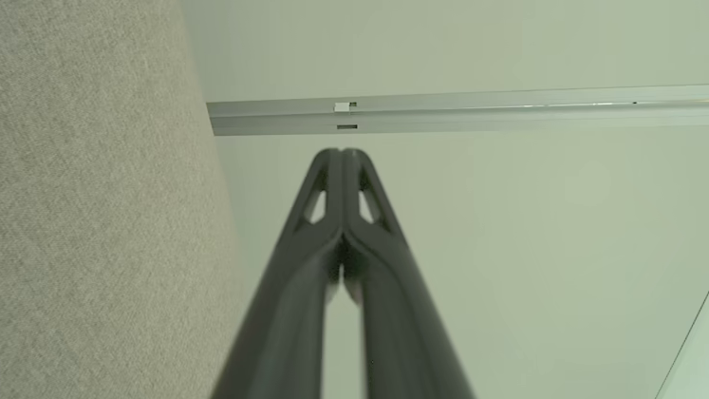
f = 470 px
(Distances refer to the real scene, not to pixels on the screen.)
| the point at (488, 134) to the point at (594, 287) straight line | 18 in. |
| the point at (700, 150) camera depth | 31 in. |
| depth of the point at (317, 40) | 27 in. |
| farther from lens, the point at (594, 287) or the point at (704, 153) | The point at (594, 287). |
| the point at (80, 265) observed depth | 9 in. |
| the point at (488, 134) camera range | 31 in. |
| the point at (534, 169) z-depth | 33 in. |
